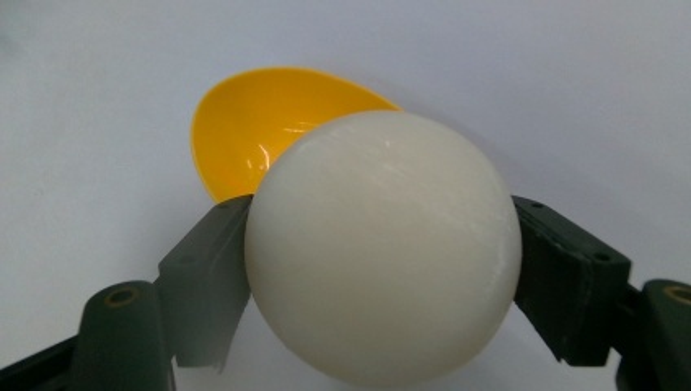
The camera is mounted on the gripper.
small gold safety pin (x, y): No small gold safety pin visible.
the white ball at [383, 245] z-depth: 7.4 cm.
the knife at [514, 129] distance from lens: Not in this picture.
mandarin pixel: No mandarin in view.
